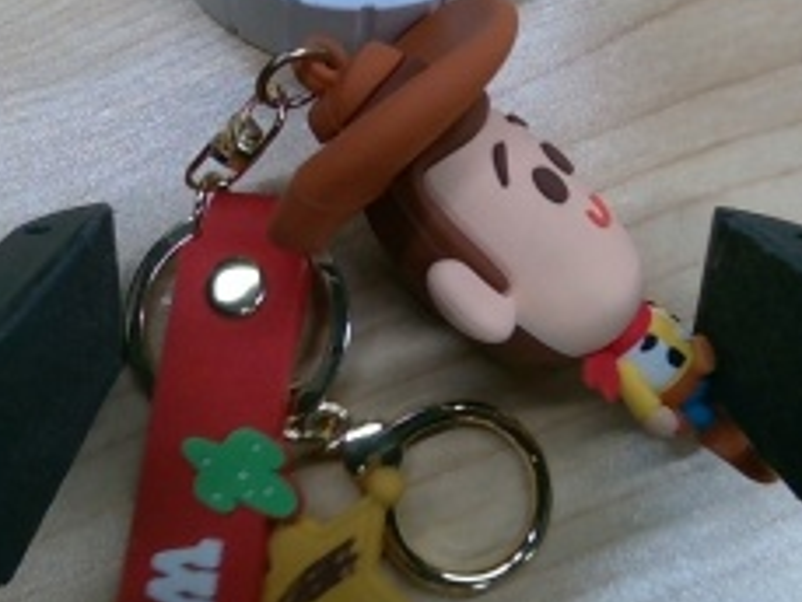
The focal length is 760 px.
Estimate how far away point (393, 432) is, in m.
0.099
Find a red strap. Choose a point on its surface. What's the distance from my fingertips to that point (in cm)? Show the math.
Where the fingertips would meet: pixel (401, 257), depth ≈ 11.4 cm
Red strap: pixel (197, 547), depth ≈ 8.5 cm
Ahead = object depth − fingertip depth = 8.5 − 11.4 = -2.9 cm
Right of the fingertips ≈ -2.5 cm
Down from the fingertips ≈ 3.1 cm
Straight-line distance = √(ahead² + right² + down²) = √((-2.9)² + (-2.5)² + 3.1²) = 4.9 cm
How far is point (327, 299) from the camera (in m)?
0.103
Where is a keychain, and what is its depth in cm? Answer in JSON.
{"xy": [509, 243], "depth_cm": 8.2}
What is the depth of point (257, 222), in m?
0.089
